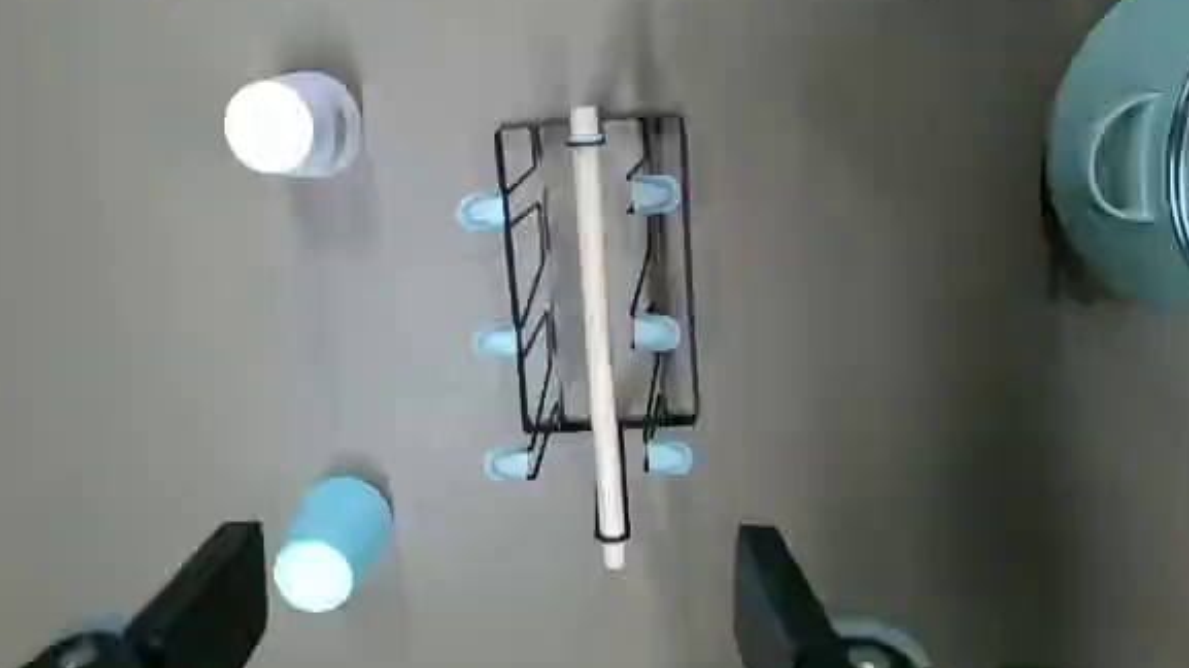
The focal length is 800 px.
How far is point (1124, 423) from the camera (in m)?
0.591
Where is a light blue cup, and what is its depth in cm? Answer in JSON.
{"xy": [341, 532], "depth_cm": 56.5}
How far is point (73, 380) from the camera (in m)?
0.623
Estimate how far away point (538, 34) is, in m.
0.558
